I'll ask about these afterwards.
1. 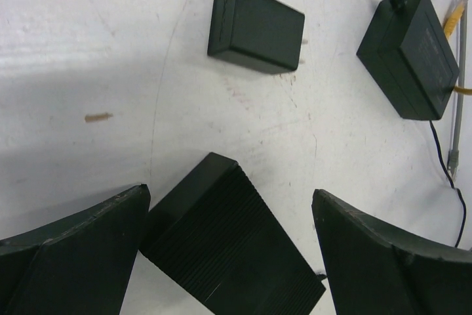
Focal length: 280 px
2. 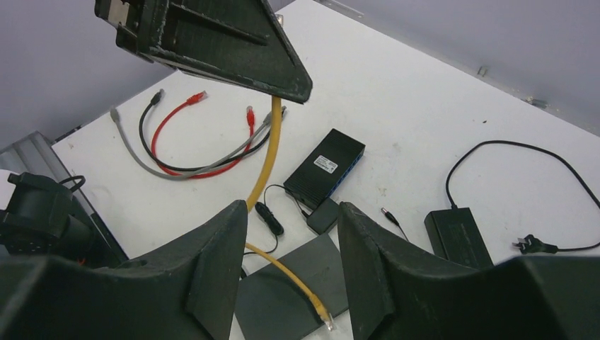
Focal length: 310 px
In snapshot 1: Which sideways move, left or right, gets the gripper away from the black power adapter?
left

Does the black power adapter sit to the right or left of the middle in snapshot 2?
right

